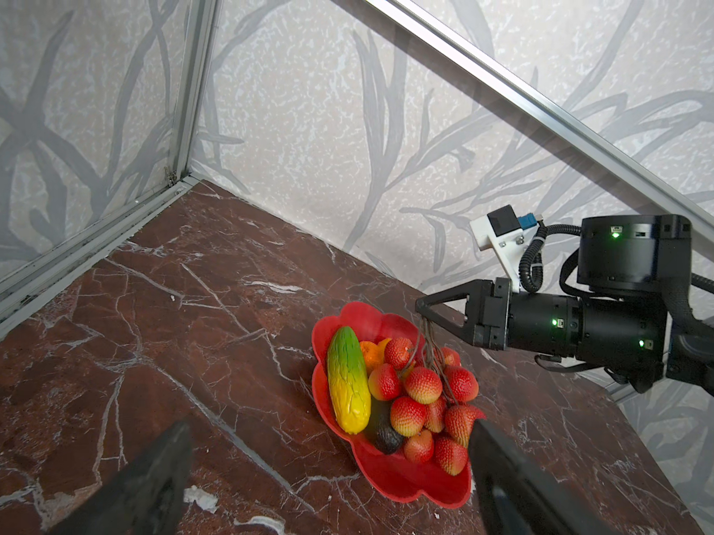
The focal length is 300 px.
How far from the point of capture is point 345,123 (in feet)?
1.848

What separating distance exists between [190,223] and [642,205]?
2.747 ft

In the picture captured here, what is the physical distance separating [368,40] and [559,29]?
0.289 m

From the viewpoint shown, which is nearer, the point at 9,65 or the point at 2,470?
the point at 2,470

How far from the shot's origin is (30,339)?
258 mm

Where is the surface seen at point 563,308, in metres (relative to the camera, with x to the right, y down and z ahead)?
(0.191, 0.036, 0.301)

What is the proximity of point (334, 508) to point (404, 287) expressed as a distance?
1.449 ft

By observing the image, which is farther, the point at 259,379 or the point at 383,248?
the point at 383,248

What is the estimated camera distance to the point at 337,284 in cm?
56.8

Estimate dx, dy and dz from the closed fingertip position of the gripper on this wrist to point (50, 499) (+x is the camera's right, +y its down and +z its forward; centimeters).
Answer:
(-21.9, 11.2, 11.0)

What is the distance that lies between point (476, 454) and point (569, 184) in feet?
2.193

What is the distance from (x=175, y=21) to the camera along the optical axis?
42.9cm

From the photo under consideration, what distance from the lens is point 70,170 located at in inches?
14.00

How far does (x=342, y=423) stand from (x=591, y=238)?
291mm

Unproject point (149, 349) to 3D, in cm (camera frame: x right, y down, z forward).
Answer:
(-22.9, 8.4, 31.1)

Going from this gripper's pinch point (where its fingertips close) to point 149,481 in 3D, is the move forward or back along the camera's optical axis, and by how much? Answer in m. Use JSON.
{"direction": "back", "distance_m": 0.024}

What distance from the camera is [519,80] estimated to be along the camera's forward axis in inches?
19.30

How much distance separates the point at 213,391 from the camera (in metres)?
0.318

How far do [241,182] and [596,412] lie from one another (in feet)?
3.048

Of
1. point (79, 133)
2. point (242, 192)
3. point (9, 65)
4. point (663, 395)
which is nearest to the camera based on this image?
point (9, 65)

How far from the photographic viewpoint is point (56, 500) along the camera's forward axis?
0.205m

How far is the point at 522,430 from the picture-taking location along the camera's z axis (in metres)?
0.553

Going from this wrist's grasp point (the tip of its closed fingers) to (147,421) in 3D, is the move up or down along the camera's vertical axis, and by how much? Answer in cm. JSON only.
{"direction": "down", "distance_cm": 8.6}

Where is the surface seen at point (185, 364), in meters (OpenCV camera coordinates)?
(-0.193, 0.102, 0.321)

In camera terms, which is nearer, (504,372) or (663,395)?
(504,372)

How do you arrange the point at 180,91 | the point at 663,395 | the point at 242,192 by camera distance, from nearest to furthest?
the point at 180,91
the point at 242,192
the point at 663,395

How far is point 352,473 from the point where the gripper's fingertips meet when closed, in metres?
0.297
